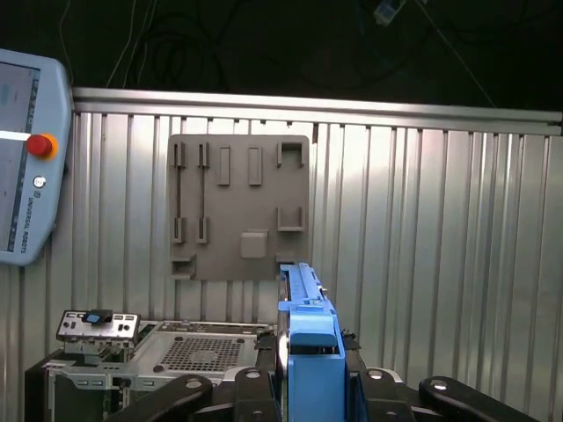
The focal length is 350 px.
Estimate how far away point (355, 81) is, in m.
1.358
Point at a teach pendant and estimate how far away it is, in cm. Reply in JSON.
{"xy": [22, 167], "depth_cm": 48.6}
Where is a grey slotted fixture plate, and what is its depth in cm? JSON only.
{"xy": [242, 176], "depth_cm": 51.6}
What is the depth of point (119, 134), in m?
0.520
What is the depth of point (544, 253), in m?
0.540
